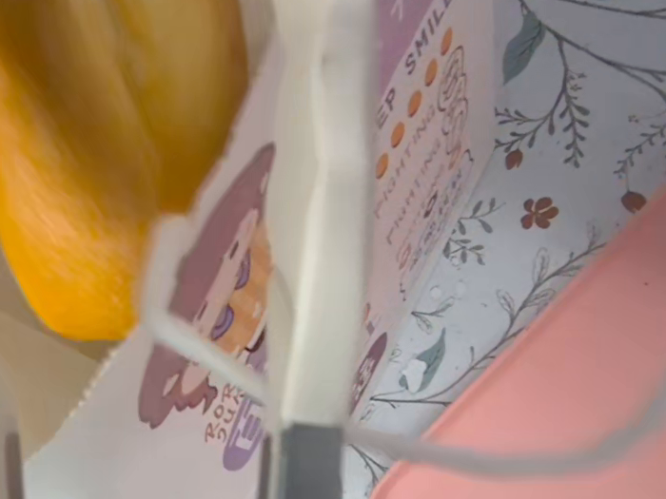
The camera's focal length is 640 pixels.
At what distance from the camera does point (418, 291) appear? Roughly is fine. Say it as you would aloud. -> Fifteen inches.
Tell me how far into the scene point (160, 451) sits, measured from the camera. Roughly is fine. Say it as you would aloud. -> Seven inches.
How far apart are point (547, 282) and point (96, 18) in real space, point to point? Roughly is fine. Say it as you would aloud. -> Twelve inches.
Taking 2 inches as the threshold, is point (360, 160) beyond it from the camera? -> Yes.
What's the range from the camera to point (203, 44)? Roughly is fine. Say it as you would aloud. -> Five inches.
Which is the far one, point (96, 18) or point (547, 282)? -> Point (547, 282).
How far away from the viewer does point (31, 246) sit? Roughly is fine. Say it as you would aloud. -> Four inches.
